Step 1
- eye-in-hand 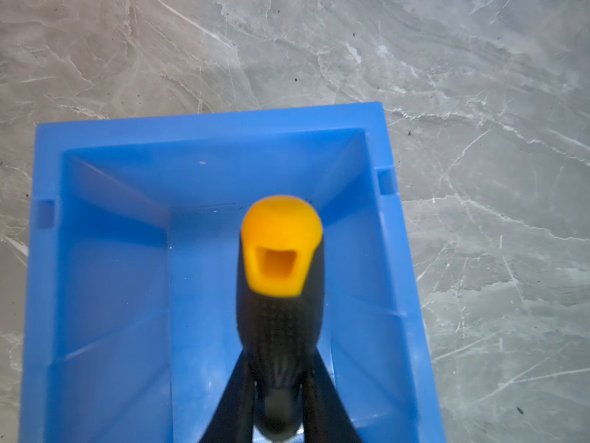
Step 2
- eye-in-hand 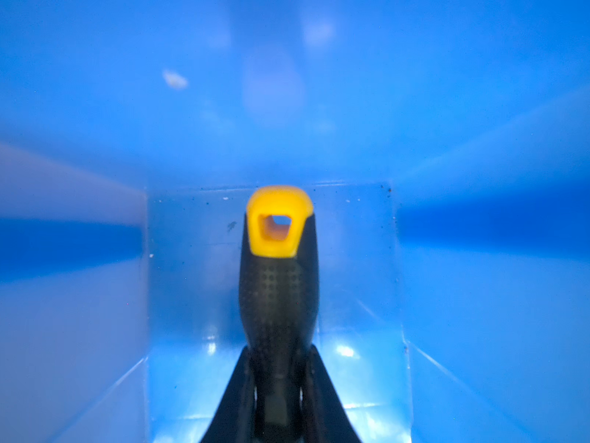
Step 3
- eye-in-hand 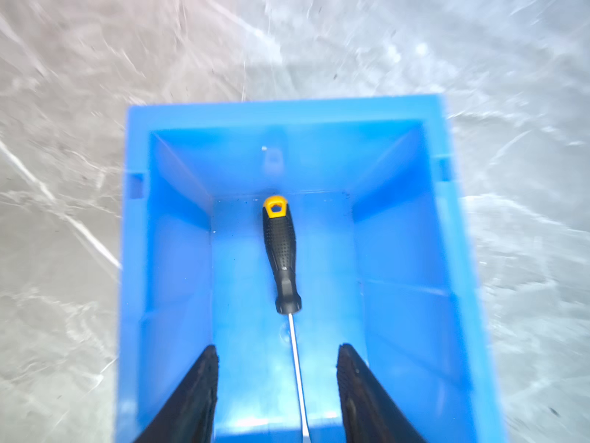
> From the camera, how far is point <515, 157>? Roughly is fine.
254 millimetres.
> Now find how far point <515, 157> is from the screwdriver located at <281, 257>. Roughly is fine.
250 millimetres.
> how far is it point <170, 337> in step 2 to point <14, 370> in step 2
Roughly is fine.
65 millimetres.
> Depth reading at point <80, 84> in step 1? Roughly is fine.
213 millimetres.
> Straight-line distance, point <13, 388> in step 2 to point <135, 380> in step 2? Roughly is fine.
56 millimetres.
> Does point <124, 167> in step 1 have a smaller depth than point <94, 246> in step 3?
Yes.
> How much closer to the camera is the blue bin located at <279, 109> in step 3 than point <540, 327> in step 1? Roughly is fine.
114 millimetres.
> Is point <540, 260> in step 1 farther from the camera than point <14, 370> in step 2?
Yes.
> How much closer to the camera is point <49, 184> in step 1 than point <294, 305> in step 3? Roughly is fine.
94 millimetres.
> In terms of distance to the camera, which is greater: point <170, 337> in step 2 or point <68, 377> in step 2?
Point <170, 337> in step 2.
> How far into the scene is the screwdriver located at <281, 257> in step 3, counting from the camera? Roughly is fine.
190 millimetres.
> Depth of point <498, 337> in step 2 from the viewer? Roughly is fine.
75 millimetres.
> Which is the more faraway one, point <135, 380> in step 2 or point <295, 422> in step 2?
Point <135, 380> in step 2.
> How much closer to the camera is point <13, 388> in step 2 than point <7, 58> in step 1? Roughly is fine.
151 millimetres.
